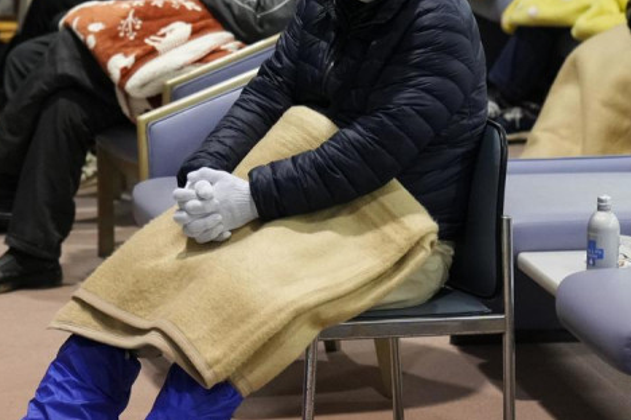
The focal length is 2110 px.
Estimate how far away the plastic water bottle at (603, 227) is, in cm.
450.8
